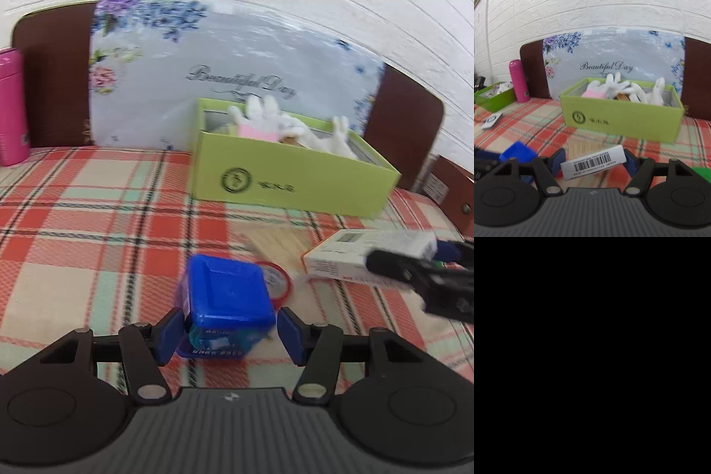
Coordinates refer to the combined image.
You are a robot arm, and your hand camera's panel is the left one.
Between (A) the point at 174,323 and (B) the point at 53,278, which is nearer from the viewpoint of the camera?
(A) the point at 174,323

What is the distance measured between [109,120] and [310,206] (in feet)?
1.124

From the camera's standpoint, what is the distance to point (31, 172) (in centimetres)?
30.5

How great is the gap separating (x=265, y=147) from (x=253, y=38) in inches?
8.10

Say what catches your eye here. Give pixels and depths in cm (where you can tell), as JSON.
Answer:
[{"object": "pink bottle", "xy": [9, 105]}, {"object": "blue-lidded container", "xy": [227, 299], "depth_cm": 14.9}, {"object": "brown box", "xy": [472, 205]}, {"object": "red-rimmed round lid", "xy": [277, 279], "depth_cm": 23.7}]

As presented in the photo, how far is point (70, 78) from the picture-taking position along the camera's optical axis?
31.5 centimetres

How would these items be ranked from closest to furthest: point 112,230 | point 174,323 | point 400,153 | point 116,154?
point 174,323 < point 112,230 < point 116,154 < point 400,153

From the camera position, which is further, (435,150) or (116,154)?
(435,150)

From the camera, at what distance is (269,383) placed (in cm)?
17.9

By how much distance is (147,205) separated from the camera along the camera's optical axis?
0.975 ft

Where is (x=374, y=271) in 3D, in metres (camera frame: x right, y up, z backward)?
(0.089, -0.022, -0.159)

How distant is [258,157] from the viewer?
0.293 metres

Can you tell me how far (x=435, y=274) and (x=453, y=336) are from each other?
23.7cm

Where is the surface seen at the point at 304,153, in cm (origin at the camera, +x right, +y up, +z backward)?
(7.7, 9.6, -29.3)

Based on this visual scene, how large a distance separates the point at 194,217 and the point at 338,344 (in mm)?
236

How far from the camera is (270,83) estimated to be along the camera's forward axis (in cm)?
37.9

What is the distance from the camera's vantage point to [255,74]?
1.204 ft

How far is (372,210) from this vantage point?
37.2 centimetres
